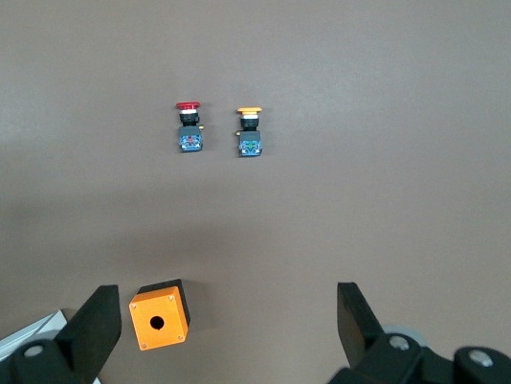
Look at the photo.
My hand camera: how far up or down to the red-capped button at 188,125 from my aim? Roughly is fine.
6 cm up
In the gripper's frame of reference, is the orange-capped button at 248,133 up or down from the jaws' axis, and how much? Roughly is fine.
5 cm up
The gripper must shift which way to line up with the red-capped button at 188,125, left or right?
left
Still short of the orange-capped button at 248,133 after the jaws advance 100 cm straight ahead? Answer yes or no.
no
